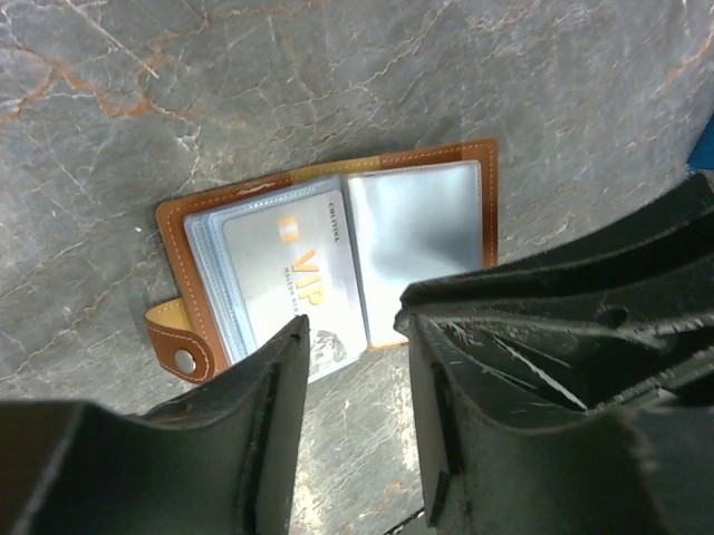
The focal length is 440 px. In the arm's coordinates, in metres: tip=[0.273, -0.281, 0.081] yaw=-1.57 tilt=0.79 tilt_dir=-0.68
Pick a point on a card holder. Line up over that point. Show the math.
Card holder: pixel (184, 334)
Spot straight below the gripper: (291, 283)
Offset right in the picture ≈ -0.048 m
Offset up in the picture ≈ -0.010 m
Picture right, in the arm's axes = (cos(yaw), sin(yaw)) = (cos(-1.57), sin(-1.57)) = (0.001, -1.000)
Picture up, in the arm's axes = (-sin(yaw), cos(yaw)) = (1.000, 0.001)
Move = offset right * picture right + offset up * picture up = -0.048 * (0.001, -1.000) + (-0.010) * (1.000, 0.001) = (-0.010, 0.048) m
New position = tip + move = (0.273, -0.281) + (-0.010, 0.048) = (0.263, -0.233) m
Distance to move = sqrt((-0.010)^2 + 0.048^2) = 0.049 m
Lined up already (within 0.02 m)? 0.049 >= 0.02, so no
